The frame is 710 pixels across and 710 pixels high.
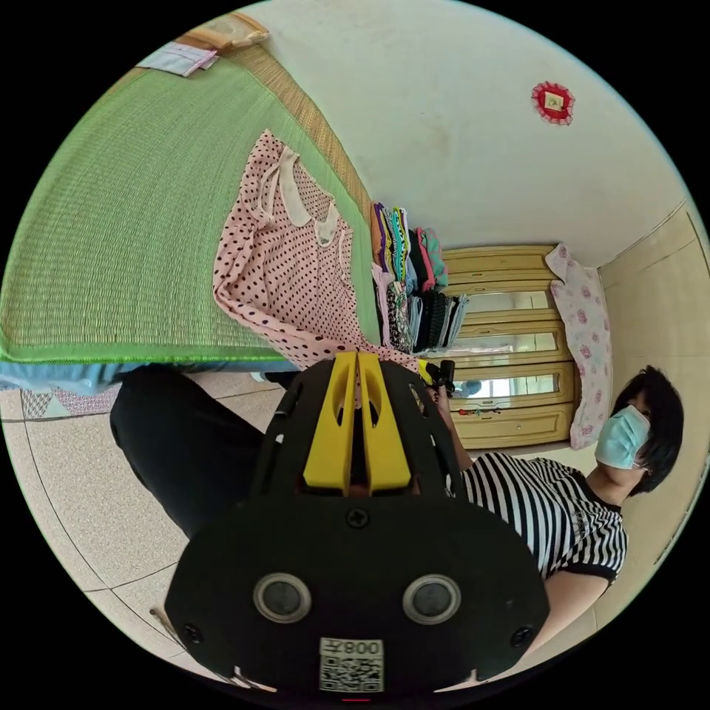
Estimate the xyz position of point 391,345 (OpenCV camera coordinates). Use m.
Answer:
(0.174, -0.094, 1.077)

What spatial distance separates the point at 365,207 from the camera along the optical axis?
1.005 metres

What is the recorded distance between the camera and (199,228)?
21.4cm

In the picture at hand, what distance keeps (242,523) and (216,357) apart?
0.272m

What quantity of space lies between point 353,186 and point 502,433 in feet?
7.298

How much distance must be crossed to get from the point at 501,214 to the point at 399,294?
117.5 cm

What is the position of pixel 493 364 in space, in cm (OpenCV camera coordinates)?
(121.2, 1.8, 163.7)

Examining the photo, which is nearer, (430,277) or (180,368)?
(180,368)

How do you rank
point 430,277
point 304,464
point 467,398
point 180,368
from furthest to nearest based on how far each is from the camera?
point 467,398
point 430,277
point 180,368
point 304,464

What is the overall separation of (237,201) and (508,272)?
2069 millimetres

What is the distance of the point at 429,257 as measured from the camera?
1.366 meters

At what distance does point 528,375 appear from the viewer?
152.2 cm

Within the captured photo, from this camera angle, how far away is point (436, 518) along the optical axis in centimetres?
4.6

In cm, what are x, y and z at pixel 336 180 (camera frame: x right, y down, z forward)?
(-8.9, -73.8, 64.8)

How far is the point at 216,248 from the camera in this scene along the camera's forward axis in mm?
246

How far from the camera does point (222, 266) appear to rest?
0.251 meters

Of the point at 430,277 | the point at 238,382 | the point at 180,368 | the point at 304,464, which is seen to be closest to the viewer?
the point at 304,464

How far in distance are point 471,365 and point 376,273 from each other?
124.0 centimetres

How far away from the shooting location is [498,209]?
3.517 ft

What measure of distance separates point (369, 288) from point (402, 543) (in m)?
1.021

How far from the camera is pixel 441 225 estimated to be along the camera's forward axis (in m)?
1.379

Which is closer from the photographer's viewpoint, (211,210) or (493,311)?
(211,210)
